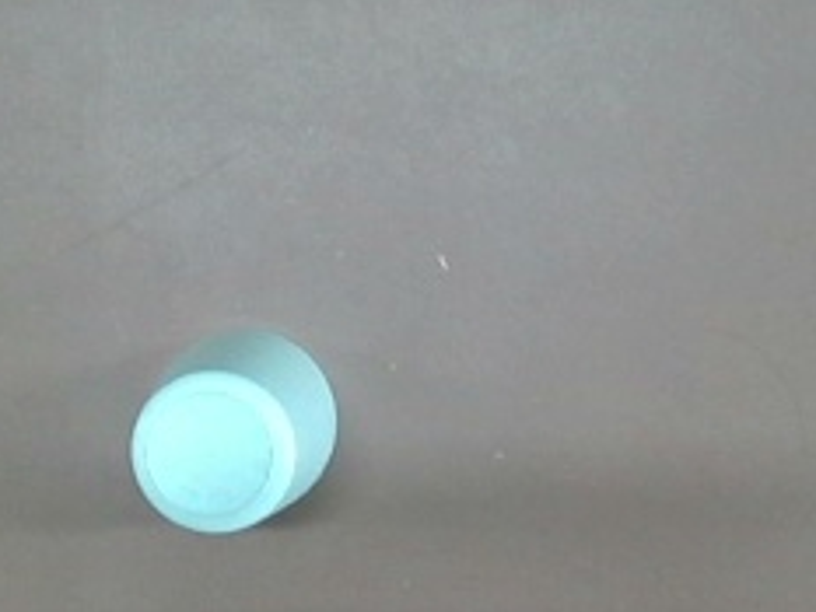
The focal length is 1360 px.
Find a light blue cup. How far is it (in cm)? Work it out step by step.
Pixel: (239, 428)
Endpoints: (171, 372), (297, 498)
Size in the image = √((297 - 171)² + (498 - 372)²) = 178 px
Physical size ≈ 6.1 cm
Distance from the camera = focal length · physical size / size in the image = 1360 · 6.1 / 178 = 46.6 cm
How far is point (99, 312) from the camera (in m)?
0.539
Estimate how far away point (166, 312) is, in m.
0.538
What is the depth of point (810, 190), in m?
0.523
